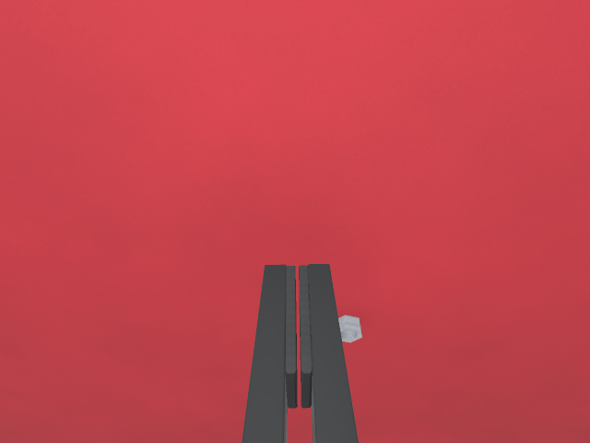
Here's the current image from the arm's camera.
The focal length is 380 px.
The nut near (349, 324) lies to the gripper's right.
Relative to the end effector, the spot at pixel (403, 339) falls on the right.
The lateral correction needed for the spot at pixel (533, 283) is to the right.
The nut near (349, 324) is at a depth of fourteen centimetres.
